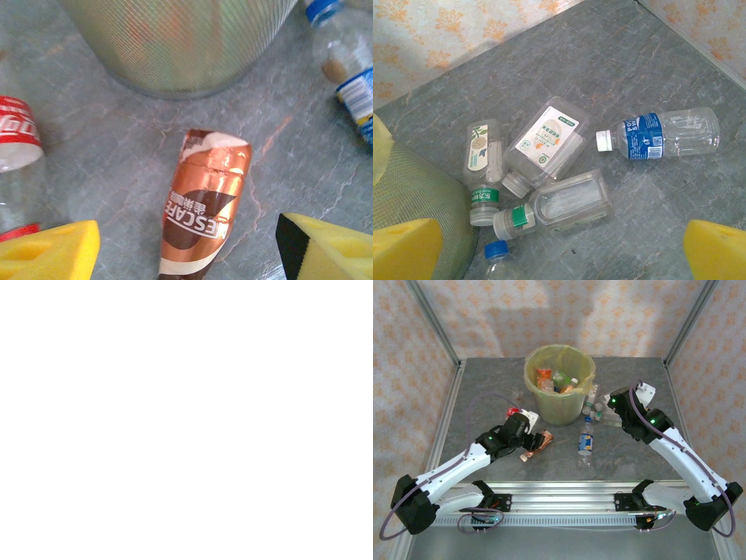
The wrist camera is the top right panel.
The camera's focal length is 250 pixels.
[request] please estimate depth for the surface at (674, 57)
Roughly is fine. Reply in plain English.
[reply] That's 45 cm.
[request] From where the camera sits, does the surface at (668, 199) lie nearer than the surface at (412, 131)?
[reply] Yes
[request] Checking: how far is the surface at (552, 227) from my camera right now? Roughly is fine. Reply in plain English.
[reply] 31 cm.
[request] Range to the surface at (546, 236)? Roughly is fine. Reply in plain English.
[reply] Somewhere near 35 cm.
